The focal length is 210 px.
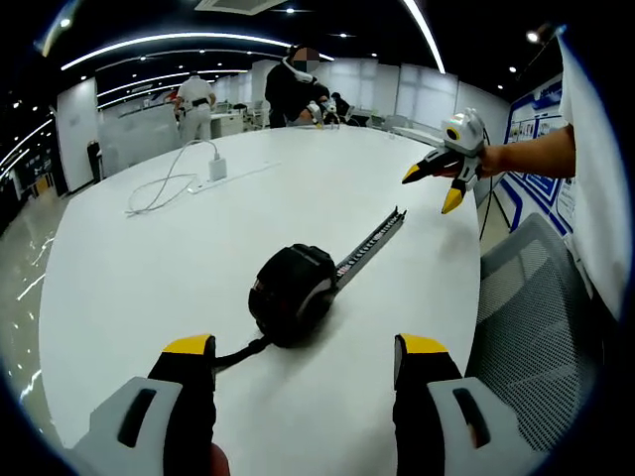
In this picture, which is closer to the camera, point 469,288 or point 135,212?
point 469,288

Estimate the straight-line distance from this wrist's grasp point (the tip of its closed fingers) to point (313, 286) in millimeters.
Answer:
48

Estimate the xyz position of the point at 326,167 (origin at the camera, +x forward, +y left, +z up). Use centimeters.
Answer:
(61.2, -4.5, 22.8)

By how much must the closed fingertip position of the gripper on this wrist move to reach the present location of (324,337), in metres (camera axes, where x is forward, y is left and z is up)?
(0.083, -0.009, -0.039)

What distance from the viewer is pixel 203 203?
39.0cm

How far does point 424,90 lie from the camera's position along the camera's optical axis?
12.178ft

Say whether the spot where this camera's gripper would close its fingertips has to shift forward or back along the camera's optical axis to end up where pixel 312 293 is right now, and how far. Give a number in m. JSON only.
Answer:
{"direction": "forward", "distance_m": 0.045}

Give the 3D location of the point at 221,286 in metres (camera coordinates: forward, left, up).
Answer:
(0.238, 0.111, -0.054)

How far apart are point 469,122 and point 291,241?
0.364 m

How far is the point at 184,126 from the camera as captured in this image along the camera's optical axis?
211.3 cm

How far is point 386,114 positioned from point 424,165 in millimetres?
5679

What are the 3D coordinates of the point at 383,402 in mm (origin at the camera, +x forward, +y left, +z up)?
(143, -65, -147)

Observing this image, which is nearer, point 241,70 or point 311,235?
point 311,235

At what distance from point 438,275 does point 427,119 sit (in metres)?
5.617

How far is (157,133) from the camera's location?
2.437 feet

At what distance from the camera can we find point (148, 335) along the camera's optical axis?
166 millimetres

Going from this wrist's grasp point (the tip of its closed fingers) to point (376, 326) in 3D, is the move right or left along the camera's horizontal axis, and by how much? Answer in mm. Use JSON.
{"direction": "right", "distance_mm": 67}

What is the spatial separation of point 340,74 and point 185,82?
15.549 feet

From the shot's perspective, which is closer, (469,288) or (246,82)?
(469,288)

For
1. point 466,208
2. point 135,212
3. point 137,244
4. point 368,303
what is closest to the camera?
point 368,303

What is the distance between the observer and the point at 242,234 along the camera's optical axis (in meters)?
0.320

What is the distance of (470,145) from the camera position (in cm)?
25.1

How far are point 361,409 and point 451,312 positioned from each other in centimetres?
17.4

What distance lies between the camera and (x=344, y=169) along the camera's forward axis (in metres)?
0.612

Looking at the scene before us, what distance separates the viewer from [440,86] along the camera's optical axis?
3411 millimetres

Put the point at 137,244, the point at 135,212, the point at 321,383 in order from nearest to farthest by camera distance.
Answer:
the point at 321,383, the point at 137,244, the point at 135,212

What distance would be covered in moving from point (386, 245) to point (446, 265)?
113 mm
